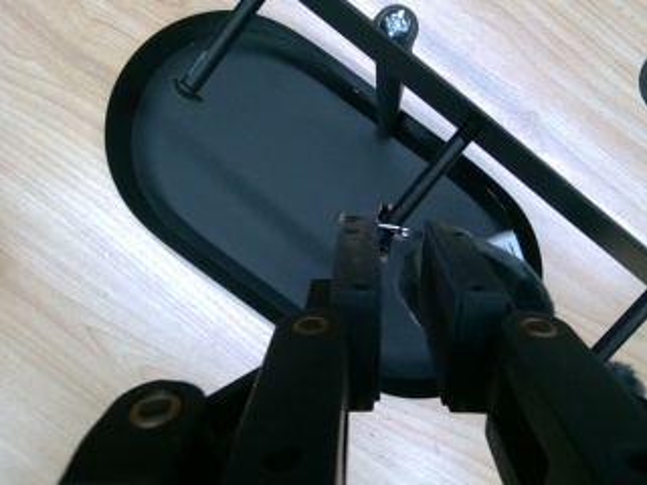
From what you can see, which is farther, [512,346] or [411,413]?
[411,413]

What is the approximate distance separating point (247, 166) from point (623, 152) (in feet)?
0.838

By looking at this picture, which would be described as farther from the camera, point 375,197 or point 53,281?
point 53,281

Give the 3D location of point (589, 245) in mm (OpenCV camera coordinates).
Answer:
(182, 2, 285)

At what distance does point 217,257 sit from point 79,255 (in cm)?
9.7

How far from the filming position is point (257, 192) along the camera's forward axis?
30.4 centimetres

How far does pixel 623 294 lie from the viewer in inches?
11.18

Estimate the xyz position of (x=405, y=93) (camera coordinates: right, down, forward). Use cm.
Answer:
(5.6, -10.1, 29.4)

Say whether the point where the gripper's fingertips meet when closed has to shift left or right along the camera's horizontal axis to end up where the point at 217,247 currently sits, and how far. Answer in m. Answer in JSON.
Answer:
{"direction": "left", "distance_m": 0.091}

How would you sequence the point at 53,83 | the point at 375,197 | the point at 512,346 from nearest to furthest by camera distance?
1. the point at 512,346
2. the point at 375,197
3. the point at 53,83

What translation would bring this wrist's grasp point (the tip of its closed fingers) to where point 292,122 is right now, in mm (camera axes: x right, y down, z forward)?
(-39, -87, 187)

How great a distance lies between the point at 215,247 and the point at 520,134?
0.728ft

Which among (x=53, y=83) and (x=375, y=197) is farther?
(x=53, y=83)

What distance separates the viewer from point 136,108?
1.013 ft

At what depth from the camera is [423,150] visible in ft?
0.948

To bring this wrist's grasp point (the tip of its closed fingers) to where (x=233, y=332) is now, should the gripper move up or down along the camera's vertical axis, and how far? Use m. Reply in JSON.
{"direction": "down", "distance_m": 0.056}

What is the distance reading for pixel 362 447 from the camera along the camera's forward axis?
1.007 ft

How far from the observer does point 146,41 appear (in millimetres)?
290

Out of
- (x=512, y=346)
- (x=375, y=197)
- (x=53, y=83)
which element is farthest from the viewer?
(x=53, y=83)

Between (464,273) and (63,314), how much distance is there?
0.323 metres

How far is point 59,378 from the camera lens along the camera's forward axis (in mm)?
326

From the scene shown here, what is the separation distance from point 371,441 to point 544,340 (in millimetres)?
272

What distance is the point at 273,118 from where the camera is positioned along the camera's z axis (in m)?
0.299

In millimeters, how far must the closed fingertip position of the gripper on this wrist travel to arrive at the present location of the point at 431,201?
191

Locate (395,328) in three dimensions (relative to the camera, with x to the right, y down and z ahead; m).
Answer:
(0.050, 0.059, 0.299)

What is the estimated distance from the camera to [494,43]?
28.5 cm

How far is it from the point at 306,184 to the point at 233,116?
0.221 ft
